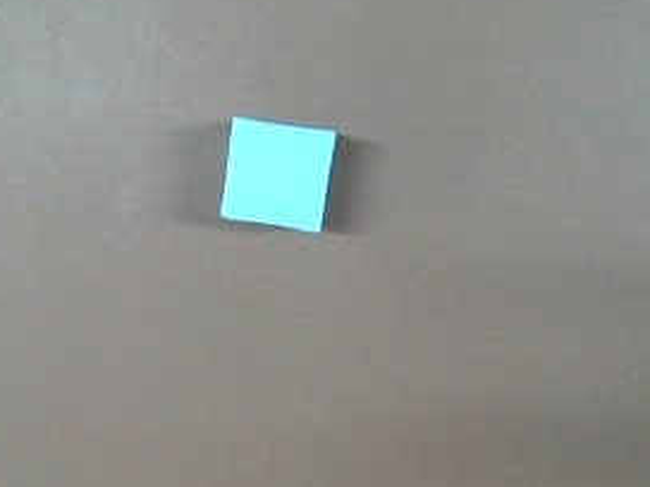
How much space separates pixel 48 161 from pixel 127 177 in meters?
0.053

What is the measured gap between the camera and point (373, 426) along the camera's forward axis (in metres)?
0.622

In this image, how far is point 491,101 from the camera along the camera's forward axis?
1.989ft

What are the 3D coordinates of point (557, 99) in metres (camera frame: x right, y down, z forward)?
(0.144, -0.088, 0.607)

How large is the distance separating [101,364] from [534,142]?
31.7 centimetres

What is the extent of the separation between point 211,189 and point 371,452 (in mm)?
206

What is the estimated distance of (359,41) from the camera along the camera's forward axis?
1.978ft

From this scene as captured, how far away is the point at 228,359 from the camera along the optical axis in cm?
61.7

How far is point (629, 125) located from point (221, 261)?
0.272m

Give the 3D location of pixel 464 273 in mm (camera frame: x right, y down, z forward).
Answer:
(90, 21, 615)

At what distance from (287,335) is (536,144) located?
0.200 m

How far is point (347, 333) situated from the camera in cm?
61.7

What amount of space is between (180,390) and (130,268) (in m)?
0.089

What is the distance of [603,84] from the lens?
1.989 feet

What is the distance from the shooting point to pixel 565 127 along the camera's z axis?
1.995ft

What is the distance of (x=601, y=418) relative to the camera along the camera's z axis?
62.2 cm

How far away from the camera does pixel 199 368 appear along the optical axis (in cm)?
61.7

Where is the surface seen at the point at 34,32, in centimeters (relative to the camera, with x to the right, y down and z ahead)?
(-18.5, -13.3, 59.9)
